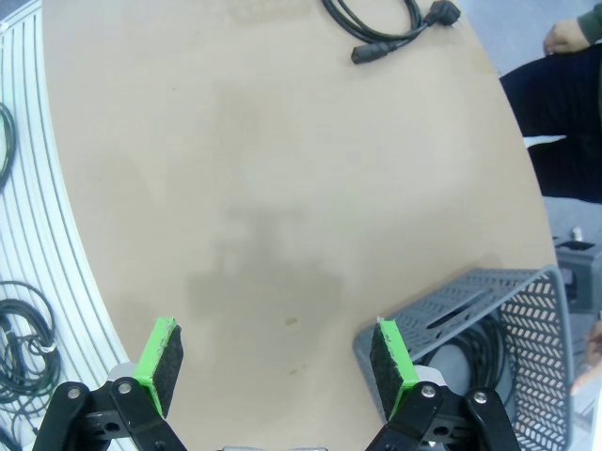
**Question:** Depth comparison between the spot at pixel (x=585, y=248) and the spot at pixel (x=470, y=225): which is farther? Use a full sentence.
**Answer:** Looking at the spot at pixel (x=585, y=248) and the spot at pixel (x=470, y=225), the one further back is the spot at pixel (x=585, y=248).

**Question:** Give the 3D distance separating the spot at pixel (x=470, y=225) and the spot at pixel (x=468, y=363). Use a full sentence.
**Answer:** The distance separating the spot at pixel (x=470, y=225) and the spot at pixel (x=468, y=363) is roughly 18 cm.

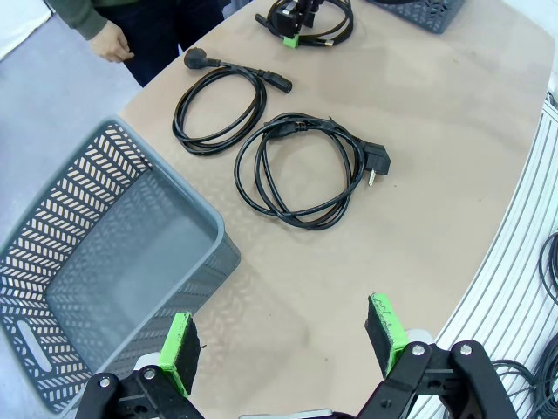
**Question:** Depth comparison between the spot at pixel (x=123, y=73) and the spot at pixel (x=438, y=275): which is farther? Use a full sentence.
**Answer:** Looking at the spot at pixel (x=123, y=73) and the spot at pixel (x=438, y=275), the one further back is the spot at pixel (x=123, y=73).

**Question:** Give the 3D distance separating the spot at pixel (x=549, y=252) and the spot at pixel (x=370, y=167). Use a full sentence.
**Answer:** The distance separating the spot at pixel (x=549, y=252) and the spot at pixel (x=370, y=167) is roughly 48 cm.

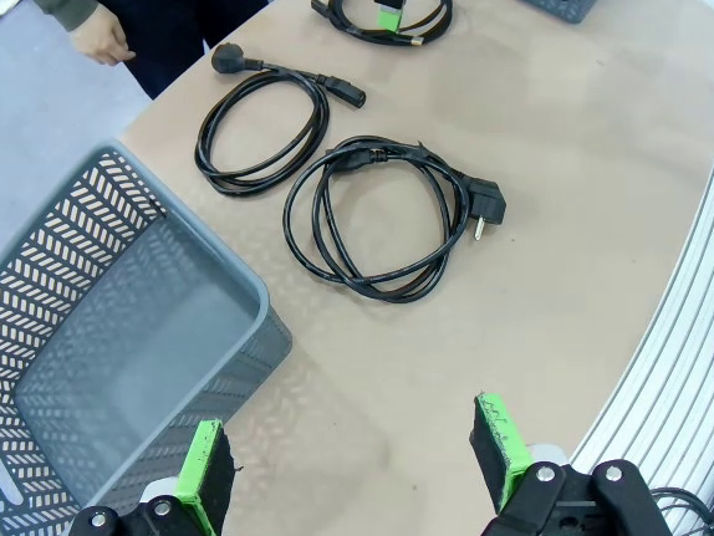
**Question:** Depth comparison between the spot at pixel (x=393, y=21) and the spot at pixel (x=244, y=360): which is farther? Use a full sentence.
**Answer:** Looking at the spot at pixel (x=393, y=21) and the spot at pixel (x=244, y=360), the one further back is the spot at pixel (x=393, y=21).

**Question:** Give the 3D distance separating the spot at pixel (x=244, y=360) and the spot at pixel (x=16, y=169). Use a full sentence.
**Answer:** The distance separating the spot at pixel (x=244, y=360) and the spot at pixel (x=16, y=169) is roughly 192 cm.

